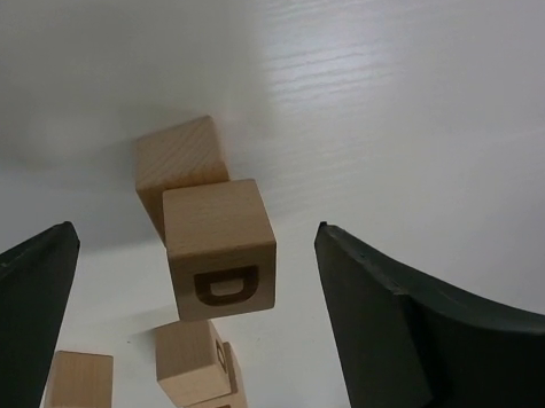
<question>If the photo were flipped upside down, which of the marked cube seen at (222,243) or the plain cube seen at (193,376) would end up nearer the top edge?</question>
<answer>the plain cube</answer>
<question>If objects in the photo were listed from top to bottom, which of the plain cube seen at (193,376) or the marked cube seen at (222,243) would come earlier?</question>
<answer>the marked cube</answer>
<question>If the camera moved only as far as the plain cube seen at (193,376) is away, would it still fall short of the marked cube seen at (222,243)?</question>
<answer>no</answer>
